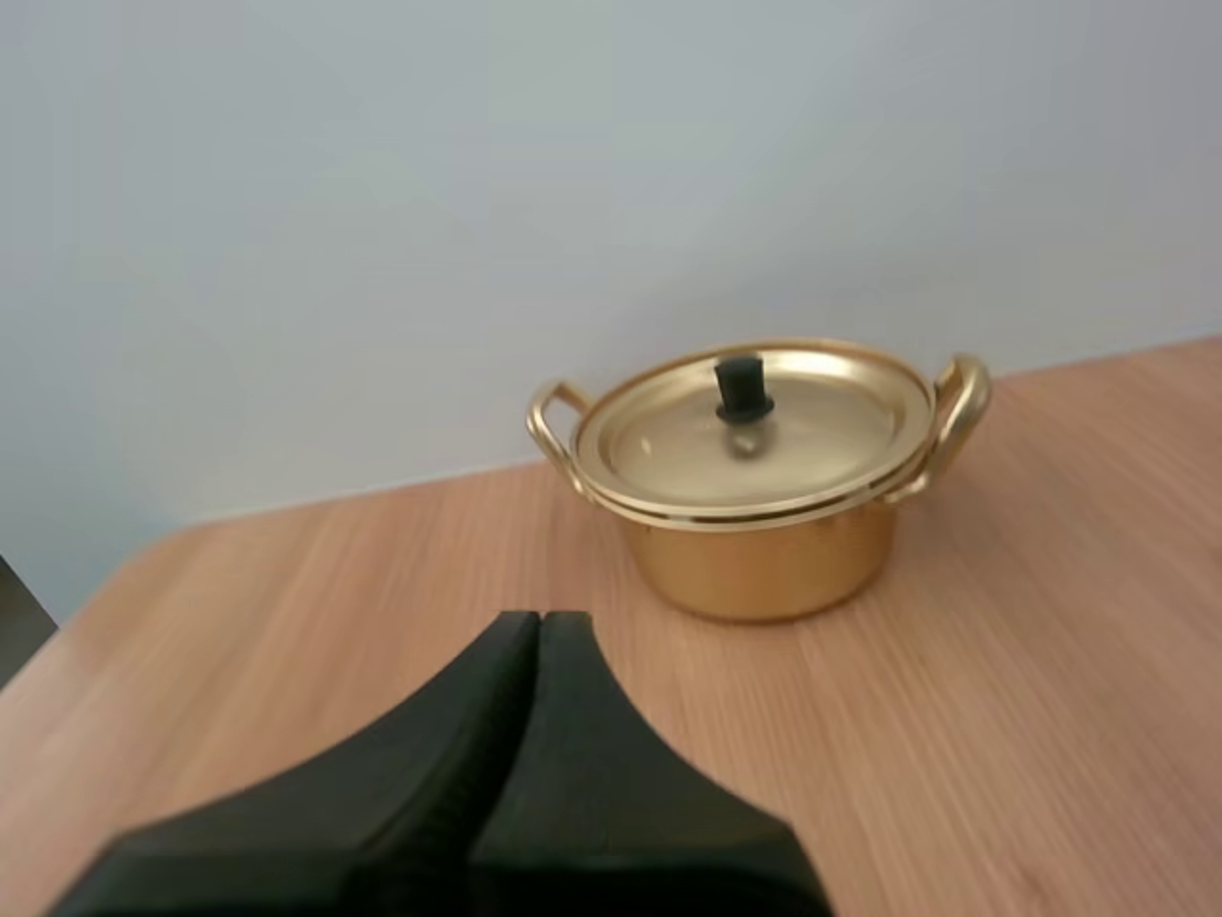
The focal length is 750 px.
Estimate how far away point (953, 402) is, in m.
0.316
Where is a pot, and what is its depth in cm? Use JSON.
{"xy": [757, 467], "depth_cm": 31.1}
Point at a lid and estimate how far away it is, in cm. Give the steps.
Pixel: (774, 428)
Endpoints: (574, 453), (932, 408)
Apparent size = sqrt((932 - 574)**2 + (453 - 408)**2) = 361 px
Physical size ~ 16.0 cm
Distance = focal length * physical size / apparent size = 750 * 16.0 / 361 = 33.2 cm
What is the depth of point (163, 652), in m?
0.398
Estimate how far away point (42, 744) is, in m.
0.351
